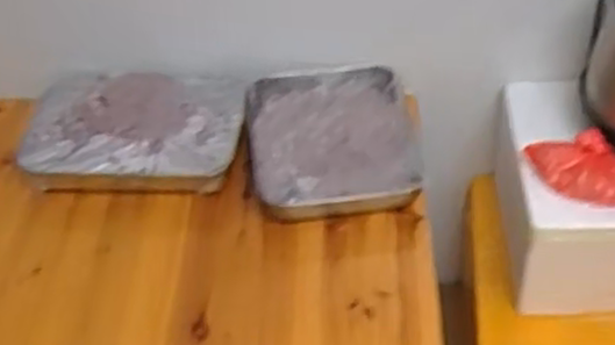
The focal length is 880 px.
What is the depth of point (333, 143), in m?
1.08
